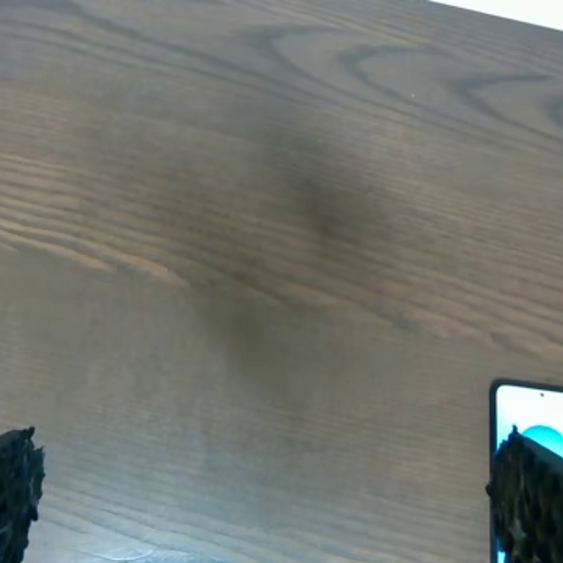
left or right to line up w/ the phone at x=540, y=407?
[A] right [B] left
A

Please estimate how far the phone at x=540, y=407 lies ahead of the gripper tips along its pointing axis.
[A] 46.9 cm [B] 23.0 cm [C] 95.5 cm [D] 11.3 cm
B

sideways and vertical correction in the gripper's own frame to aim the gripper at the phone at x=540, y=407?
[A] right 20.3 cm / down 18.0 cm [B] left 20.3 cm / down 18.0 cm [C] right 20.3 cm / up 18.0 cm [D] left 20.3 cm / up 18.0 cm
A

